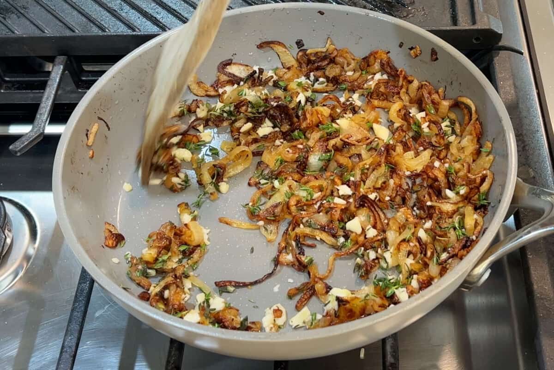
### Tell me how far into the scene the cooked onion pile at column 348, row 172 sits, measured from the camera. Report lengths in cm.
47.6

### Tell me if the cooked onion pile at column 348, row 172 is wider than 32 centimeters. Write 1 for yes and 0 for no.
0

